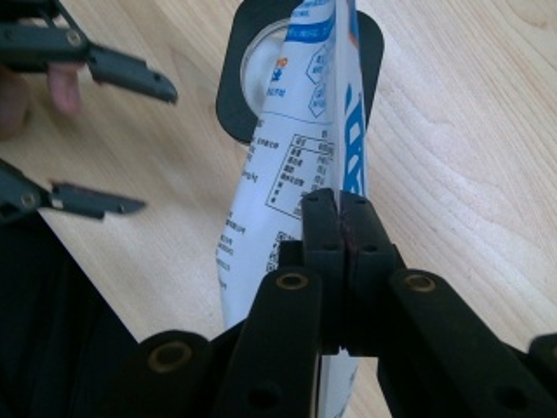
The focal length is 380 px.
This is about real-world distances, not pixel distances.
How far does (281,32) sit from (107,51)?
0.261 feet

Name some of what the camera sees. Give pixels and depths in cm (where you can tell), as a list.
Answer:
- bag (300, 157): 11.5 cm
- jar (263, 72)

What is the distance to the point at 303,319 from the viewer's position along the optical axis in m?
0.060

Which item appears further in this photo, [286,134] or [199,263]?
[199,263]

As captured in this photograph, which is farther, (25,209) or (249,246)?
(25,209)

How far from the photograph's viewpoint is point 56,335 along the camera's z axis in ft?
1.018

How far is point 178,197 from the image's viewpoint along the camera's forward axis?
0.870ft

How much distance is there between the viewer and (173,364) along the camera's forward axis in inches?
2.20

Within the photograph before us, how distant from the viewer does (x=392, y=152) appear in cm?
26.0

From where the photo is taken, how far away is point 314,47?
0.119m

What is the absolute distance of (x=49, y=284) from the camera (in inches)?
12.15

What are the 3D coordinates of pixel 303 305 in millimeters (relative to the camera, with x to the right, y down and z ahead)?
(4, 16, 63)

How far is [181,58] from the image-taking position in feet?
0.864

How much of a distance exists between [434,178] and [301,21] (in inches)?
6.82

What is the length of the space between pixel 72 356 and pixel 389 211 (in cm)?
27.5

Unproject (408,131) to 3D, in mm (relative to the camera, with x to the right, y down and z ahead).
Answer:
(91, -54, 259)

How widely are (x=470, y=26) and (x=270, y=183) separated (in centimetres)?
22.8

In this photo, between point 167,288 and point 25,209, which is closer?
point 25,209
